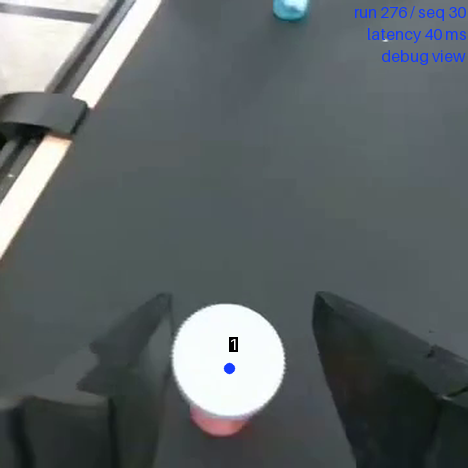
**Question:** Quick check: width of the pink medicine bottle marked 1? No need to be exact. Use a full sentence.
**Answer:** A grasp on the pink medicine bottle marked 1 requires a jaw opening of about 26 mm.

